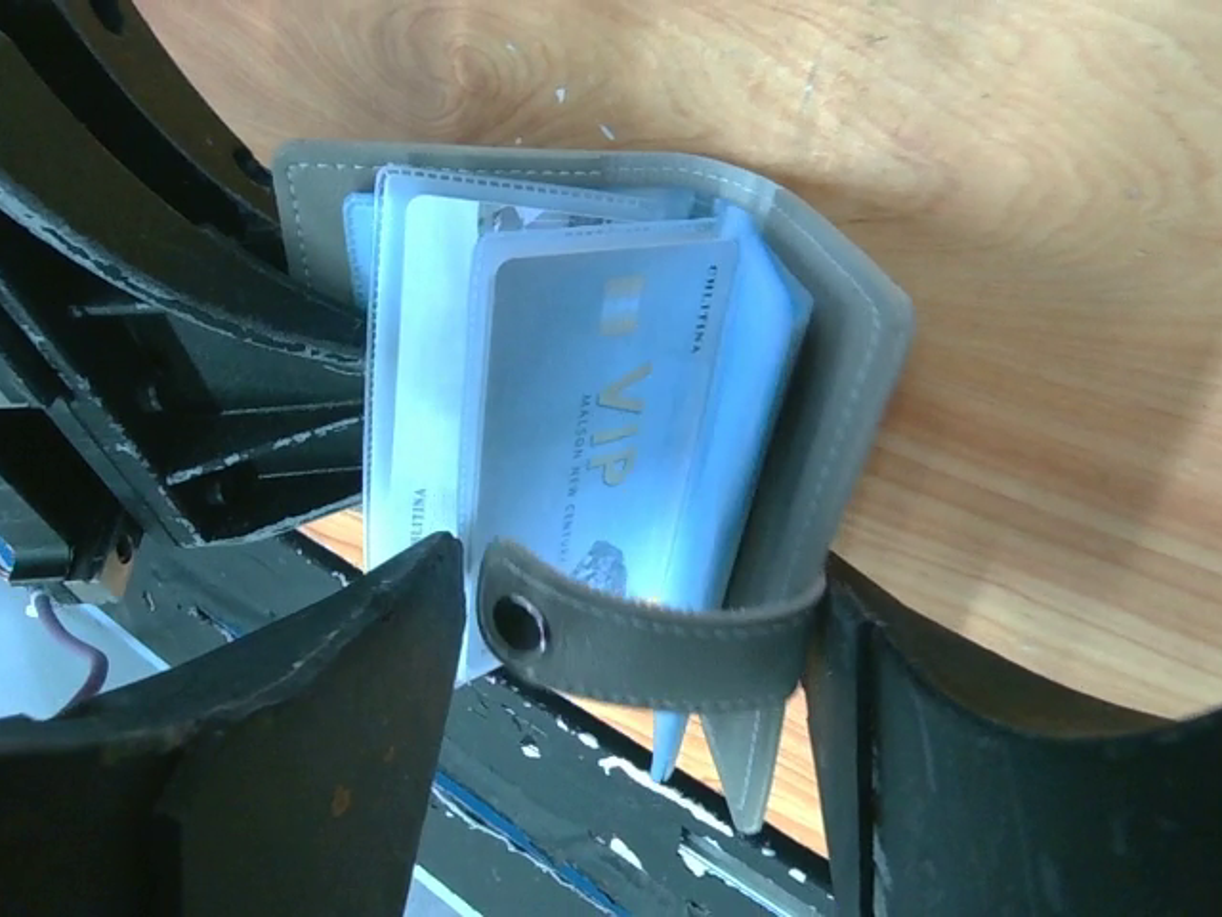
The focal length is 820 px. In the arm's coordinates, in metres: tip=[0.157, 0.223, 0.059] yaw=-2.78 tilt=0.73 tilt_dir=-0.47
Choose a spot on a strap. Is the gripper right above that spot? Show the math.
Strap: at (604, 648)
Spot straight below the gripper: (627, 553)
Offset right in the image ≈ 0.018 m (as if seen from straight overhead; perspective puts the point's pixel left of the landing spot)
Offset up in the image ≈ 0.006 m (as if seen from straight overhead; perspective puts the point's pixel below the landing spot)
Image right, in the arm's axes = (cos(yaw), sin(yaw)) = (cos(-2.78), sin(-2.78)) = (-0.935, -0.354)
Image up, in the arm's axes = (-sin(yaw), cos(yaw)) = (0.354, -0.935)
Move = offset right × image right + offset up × image up = 0.018 × (-0.935, -0.354) + 0.006 × (0.354, -0.935) = (-0.015, -0.012) m
Goal = tip + move = (0.157, 0.223) + (-0.015, -0.012) = (0.142, 0.211) m
Length of the move = √((-0.015)² + (-0.012)²) = 0.019 m
Lined up (within 0.02 m)? 0.019 < 0.02, so yes
